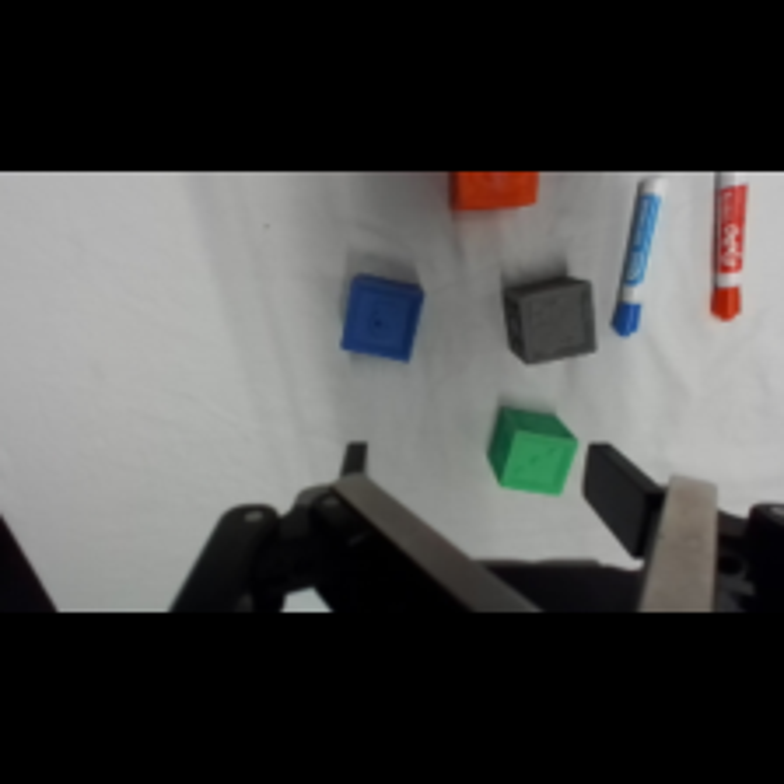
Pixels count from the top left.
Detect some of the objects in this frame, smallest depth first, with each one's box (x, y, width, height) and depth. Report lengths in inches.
1. blue cube: [343, 276, 81, 88], 12.7 in
2. gray cube: [504, 276, 91, 88], 12.7 in
3. red marker: [710, 172, 39, 150], 13.0 in
4. blue marker: [612, 178, 56, 158], 14.1 in
5. green cube: [490, 410, 88, 87], 14.2 in

